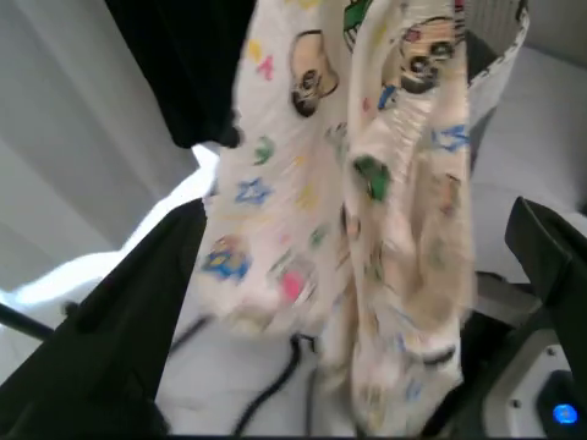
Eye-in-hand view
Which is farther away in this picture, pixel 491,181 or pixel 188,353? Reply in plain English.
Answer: It's pixel 491,181.
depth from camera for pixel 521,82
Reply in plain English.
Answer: Roughly 122.3 cm from the viewpoint.
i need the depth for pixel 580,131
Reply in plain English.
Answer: It's 108.5 cm away.
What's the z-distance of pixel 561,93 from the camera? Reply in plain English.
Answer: I'd say 117.8 cm.
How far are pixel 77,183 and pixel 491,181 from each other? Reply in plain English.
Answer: Straight line: 99.7 cm.
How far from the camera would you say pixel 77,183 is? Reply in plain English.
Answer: That's 88.2 cm.
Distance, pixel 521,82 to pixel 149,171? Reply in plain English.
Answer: Roughly 115.5 cm.
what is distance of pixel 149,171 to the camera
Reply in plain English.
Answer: Pixel 149,171 sits about 100.3 cm away.
